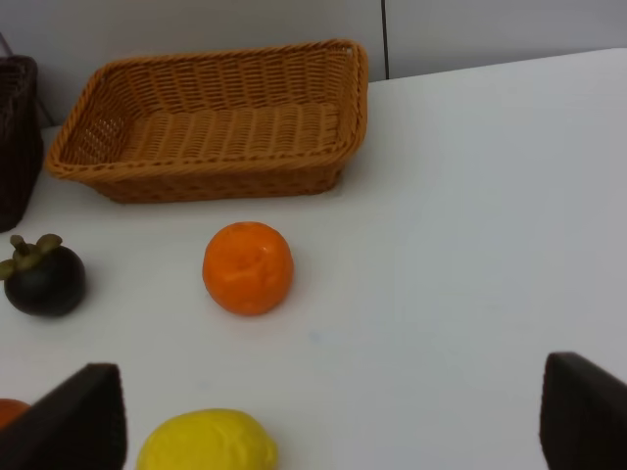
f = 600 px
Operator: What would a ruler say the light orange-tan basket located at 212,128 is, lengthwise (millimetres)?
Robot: Roughly 286 mm
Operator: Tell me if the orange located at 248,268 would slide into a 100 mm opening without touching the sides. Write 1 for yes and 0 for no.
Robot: 1
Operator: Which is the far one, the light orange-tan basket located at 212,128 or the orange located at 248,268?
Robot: The light orange-tan basket
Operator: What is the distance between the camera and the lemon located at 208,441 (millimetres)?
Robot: Roughly 345 mm
